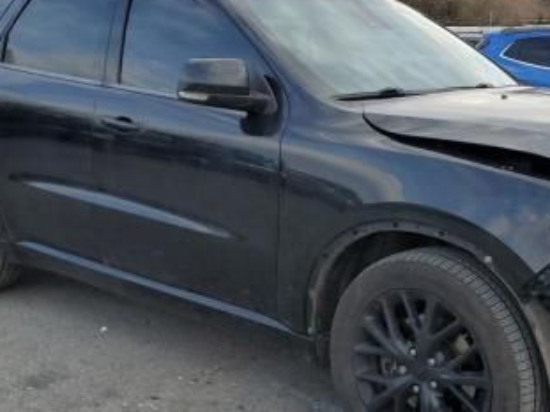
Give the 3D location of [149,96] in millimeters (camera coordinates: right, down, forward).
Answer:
(-559, -490, 4190)

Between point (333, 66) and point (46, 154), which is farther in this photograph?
point (46, 154)

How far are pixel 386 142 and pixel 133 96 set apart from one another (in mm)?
1393

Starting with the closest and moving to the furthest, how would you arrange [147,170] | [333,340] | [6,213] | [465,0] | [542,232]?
[542,232] < [333,340] < [147,170] < [6,213] < [465,0]

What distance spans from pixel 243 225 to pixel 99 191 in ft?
3.10

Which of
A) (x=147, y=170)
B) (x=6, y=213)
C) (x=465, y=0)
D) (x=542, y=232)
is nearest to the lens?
(x=542, y=232)

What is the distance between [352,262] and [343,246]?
0.46 feet

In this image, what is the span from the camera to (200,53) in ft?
13.4

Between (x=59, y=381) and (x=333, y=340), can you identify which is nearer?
(x=333, y=340)

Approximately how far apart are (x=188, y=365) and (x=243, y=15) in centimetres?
169

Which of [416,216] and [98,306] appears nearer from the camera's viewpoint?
[416,216]

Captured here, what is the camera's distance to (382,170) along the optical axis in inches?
131

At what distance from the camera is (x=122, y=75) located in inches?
171

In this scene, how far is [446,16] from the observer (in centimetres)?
5751

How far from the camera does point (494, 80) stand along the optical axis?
450 cm

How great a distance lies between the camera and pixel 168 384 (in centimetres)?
424

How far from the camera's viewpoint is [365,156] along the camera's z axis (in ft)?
11.1

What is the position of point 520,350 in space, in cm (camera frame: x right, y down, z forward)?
(81, 48, 298)

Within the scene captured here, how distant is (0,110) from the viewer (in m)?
4.94

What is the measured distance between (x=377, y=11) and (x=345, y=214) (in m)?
1.58

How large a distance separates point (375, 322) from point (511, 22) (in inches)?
2324

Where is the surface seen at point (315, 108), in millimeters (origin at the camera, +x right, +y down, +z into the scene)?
(160, -378, 3599)

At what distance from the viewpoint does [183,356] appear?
4.59 m
